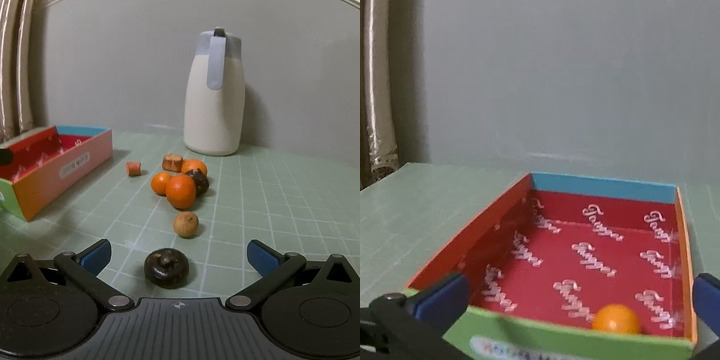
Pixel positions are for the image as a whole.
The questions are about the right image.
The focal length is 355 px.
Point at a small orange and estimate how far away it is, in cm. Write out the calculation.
Pixel: (616, 319)
Opposite edges: (593, 317), (639, 320)
Apparent size = √((639 − 593)² + (320 − 317)²) = 46 px
True size ≈ 2.9 cm
Distance = focal length × true size / apparent size = 355 × 2.9 / 46 = 22.4 cm
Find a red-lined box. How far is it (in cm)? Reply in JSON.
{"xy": [543, 345], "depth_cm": 16.9}
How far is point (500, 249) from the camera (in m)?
0.324
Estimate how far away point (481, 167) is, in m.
0.663
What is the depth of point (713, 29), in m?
0.508
